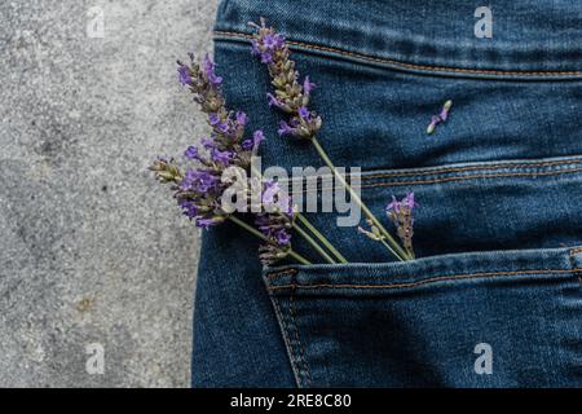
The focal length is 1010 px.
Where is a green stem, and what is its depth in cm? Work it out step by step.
Pixel: (361, 205)
Edge pixels: (312, 139), (405, 259)
Apparent size = √((405 − 312)² + (259 − 139)²) = 152 px
Actual size ≈ 6.9 cm
Distance = focal length × actual size / apparent size = 1010 × 6.9 / 152 = 45.8 cm
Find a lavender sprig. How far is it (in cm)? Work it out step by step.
Pixel: (303, 114)
Edge pixels: (248, 23), (398, 259)
Apparent size = √((398 − 248)² + (259 − 23)²) = 280 px
Actual size ≈ 12.5 cm
Distance = focal length × actual size / apparent size = 1010 × 12.5 / 280 = 45.1 cm
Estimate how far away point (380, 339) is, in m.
0.465
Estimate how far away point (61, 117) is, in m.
0.526
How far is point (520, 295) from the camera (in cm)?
45.8
